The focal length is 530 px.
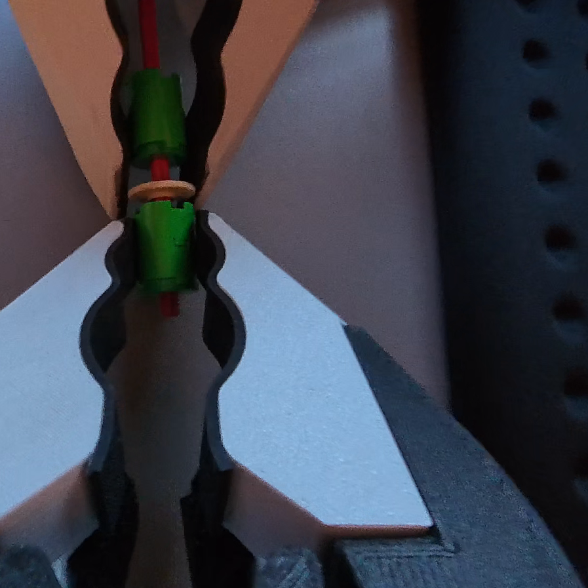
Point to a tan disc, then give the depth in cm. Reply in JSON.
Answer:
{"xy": [160, 189], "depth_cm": 12.7}

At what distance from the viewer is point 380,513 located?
0.070 meters

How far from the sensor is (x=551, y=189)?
0.185 meters

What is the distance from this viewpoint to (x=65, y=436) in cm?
7.0

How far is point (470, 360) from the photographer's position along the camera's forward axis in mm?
176

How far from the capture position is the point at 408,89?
20.1cm

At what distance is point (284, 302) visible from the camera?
10.4 cm

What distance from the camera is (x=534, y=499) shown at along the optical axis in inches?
6.42

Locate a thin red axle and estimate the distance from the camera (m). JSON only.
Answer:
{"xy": [145, 16], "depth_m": 0.137}

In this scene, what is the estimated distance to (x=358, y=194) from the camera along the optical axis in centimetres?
18.5
